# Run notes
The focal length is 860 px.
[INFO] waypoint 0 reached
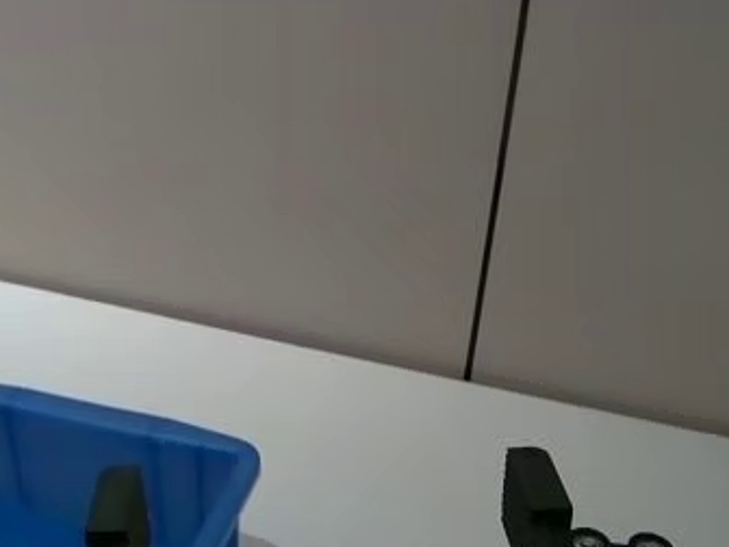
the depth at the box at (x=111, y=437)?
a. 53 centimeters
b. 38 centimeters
b
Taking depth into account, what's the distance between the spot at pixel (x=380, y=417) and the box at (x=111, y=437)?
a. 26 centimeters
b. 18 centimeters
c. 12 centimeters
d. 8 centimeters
b
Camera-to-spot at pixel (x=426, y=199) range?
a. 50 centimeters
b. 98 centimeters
a
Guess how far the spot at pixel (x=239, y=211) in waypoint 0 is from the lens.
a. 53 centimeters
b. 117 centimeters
a
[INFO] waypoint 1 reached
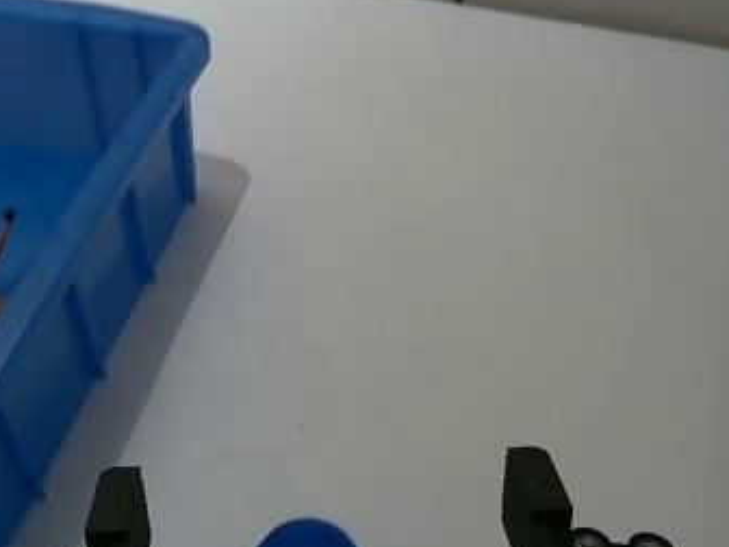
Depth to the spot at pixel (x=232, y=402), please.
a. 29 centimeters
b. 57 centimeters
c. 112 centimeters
a
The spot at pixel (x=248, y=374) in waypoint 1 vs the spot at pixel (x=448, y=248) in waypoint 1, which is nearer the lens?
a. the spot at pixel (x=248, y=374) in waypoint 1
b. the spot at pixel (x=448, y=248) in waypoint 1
a
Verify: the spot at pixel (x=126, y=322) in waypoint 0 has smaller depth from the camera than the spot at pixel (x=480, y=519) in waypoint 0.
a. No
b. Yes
a
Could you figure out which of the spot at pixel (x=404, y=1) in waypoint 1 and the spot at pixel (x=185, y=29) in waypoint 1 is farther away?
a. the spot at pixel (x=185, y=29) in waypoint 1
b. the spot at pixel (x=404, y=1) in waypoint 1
b
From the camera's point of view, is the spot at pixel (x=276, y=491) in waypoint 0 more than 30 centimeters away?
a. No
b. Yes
b
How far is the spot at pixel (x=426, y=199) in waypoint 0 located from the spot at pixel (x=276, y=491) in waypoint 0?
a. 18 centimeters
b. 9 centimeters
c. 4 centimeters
a
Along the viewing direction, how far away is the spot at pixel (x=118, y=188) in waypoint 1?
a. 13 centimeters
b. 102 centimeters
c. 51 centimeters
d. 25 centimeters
d
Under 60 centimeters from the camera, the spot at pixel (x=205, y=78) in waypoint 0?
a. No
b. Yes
b
